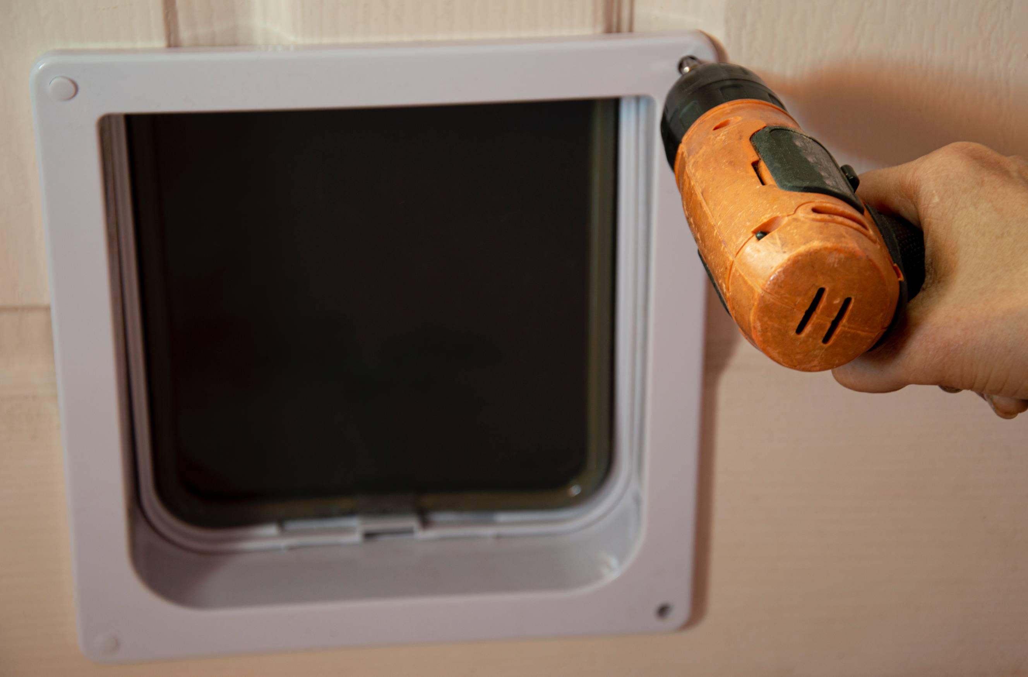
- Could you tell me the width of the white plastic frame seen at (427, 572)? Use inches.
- Close to 9.9 inches.
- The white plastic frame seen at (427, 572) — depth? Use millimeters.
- Around 447 millimeters.
